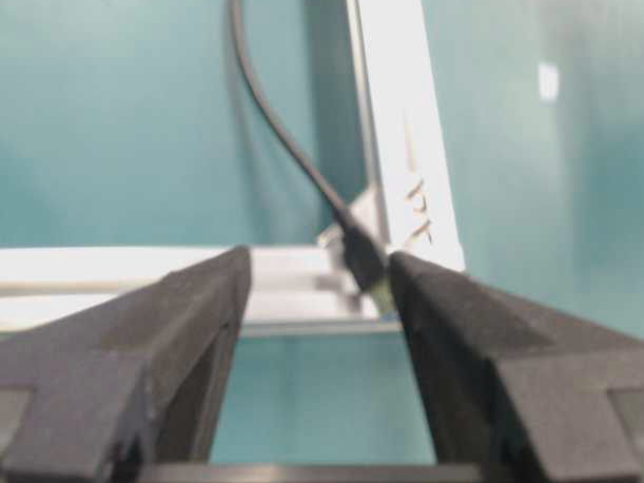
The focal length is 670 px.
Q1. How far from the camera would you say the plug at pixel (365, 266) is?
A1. approximately 26 cm

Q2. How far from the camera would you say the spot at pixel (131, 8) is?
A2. approximately 33 cm

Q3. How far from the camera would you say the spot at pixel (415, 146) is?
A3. approximately 29 cm

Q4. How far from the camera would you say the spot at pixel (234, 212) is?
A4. approximately 30 cm

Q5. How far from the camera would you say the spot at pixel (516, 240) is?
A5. approximately 32 cm

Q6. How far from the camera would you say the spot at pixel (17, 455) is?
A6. approximately 7 cm

